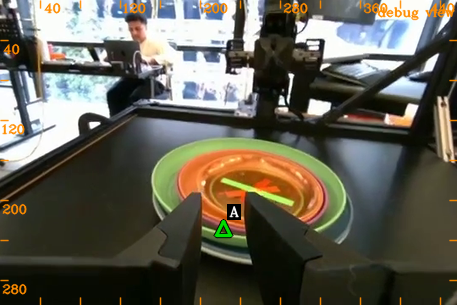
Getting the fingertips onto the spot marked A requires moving 1.7 cm to the right, 10.9 cm down and 14.0 cm forward.
